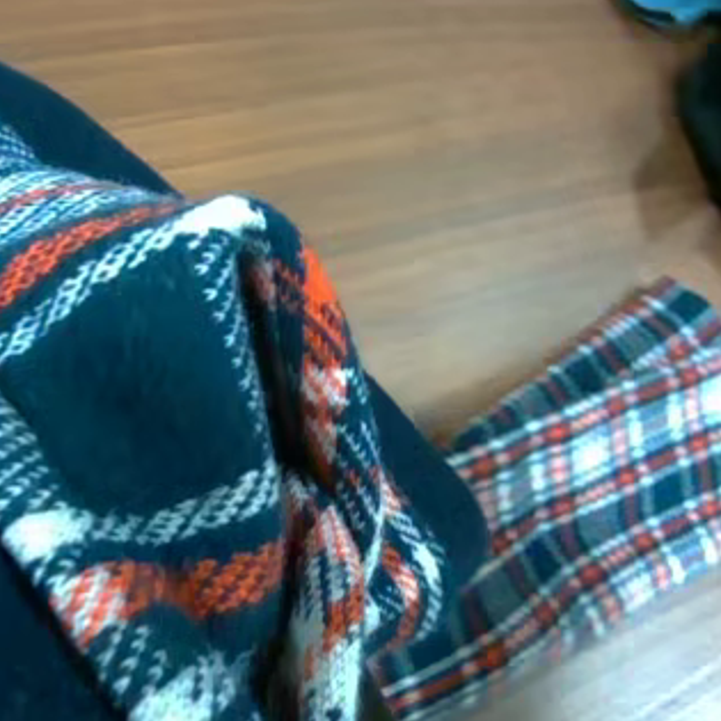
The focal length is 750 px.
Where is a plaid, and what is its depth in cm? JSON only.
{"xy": [630, 470], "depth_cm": 38.0}
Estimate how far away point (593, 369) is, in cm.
39.6
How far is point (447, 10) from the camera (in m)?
0.46
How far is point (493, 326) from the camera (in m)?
0.41
